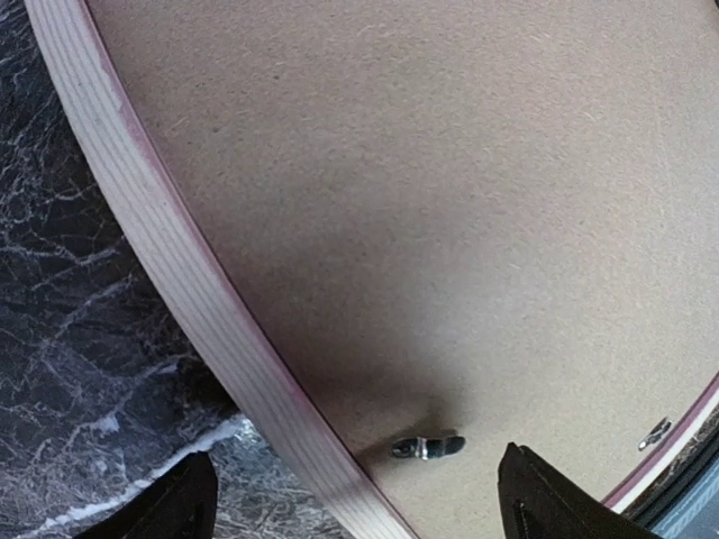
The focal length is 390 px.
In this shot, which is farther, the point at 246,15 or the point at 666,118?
the point at 666,118

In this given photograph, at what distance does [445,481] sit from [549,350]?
0.186 ft

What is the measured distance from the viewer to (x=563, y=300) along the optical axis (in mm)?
113

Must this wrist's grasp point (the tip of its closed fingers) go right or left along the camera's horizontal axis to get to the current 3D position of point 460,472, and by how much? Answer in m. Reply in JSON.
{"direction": "right", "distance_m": 0.036}

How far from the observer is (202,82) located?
82 millimetres

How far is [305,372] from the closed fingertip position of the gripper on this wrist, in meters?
0.032

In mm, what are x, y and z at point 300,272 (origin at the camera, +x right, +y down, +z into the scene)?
(-12, 0, 95)

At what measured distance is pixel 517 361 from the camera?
0.113 meters

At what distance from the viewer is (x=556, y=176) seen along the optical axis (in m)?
0.106

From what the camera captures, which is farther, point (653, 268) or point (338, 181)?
point (653, 268)

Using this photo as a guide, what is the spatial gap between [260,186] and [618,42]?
0.143 meters

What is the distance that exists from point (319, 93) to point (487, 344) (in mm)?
84

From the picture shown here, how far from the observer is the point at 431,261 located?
0.102 metres

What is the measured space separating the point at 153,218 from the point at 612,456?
7.97 inches

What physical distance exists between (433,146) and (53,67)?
103 millimetres

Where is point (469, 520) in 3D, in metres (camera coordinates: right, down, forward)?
(0.046, 0.097, 0.123)

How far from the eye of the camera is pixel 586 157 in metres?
0.107

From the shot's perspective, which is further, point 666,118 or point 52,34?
point 666,118

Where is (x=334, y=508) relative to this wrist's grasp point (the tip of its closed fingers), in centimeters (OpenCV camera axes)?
(-0.7, 1.7, 0.8)

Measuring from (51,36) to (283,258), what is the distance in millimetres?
90

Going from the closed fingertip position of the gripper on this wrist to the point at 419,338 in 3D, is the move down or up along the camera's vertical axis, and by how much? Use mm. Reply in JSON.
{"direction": "up", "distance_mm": 35}

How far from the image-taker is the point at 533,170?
103 millimetres

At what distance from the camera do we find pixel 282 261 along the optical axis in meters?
0.094

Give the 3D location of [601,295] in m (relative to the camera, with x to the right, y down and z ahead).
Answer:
(0.090, 0.009, 0.117)

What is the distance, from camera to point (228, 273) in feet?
0.302
